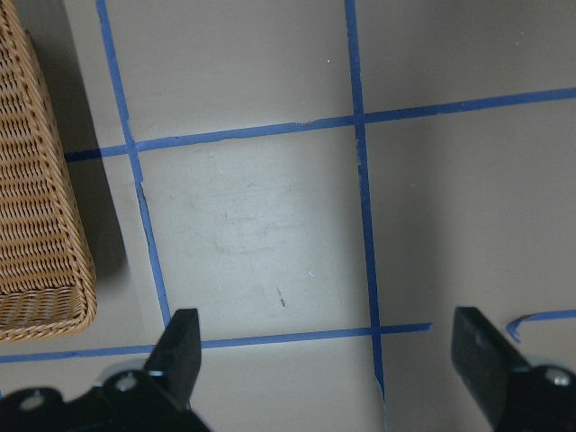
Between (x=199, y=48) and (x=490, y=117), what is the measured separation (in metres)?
0.298

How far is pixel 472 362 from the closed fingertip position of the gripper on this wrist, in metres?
0.053

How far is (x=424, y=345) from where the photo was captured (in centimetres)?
48.7

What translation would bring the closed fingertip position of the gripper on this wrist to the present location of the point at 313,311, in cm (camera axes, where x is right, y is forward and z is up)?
(1.0, 32.4, -7.3)

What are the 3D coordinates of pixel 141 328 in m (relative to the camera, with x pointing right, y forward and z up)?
(-0.182, 0.500, -0.135)

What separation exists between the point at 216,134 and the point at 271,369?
0.928 feet

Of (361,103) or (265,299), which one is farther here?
(265,299)

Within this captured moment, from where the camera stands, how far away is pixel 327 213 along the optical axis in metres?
0.453

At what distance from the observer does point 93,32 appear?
418 millimetres

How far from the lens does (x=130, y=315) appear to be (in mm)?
497

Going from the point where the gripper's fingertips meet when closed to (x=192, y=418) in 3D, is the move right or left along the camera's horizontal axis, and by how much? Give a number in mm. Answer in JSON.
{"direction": "left", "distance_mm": 31}

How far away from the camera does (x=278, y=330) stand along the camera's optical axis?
0.492m

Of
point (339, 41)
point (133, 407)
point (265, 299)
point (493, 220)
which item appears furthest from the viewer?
point (265, 299)

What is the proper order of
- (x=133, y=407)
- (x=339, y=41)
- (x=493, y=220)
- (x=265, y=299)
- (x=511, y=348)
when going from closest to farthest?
(x=133, y=407)
(x=511, y=348)
(x=339, y=41)
(x=493, y=220)
(x=265, y=299)

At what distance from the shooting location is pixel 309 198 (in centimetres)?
45.0

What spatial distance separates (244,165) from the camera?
445 mm

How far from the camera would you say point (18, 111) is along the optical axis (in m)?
0.425

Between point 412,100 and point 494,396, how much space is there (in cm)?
35.2

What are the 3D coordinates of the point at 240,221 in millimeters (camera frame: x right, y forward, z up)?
(-60, 461, -8)

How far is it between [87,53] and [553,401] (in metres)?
0.472

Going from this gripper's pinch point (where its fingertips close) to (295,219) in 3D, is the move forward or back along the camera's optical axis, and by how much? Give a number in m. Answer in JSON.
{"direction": "forward", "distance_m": 0.298}

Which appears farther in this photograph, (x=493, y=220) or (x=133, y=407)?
(x=493, y=220)

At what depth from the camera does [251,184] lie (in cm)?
45.0

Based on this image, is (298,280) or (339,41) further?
(298,280)

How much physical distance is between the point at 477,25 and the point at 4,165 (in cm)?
49.6

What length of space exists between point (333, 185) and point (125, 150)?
0.734ft

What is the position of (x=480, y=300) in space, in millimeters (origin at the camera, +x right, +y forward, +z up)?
(206, 469, -95)
